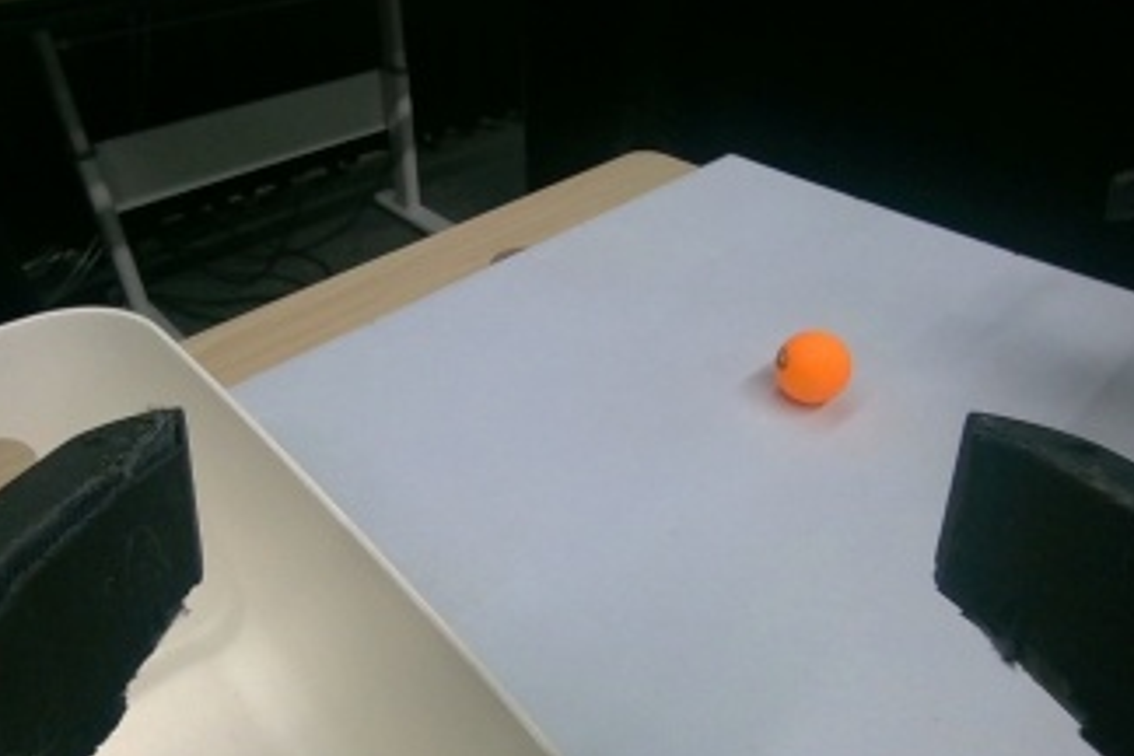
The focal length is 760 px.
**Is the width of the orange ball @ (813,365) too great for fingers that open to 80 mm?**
no

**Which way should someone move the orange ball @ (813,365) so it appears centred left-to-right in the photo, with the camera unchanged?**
left

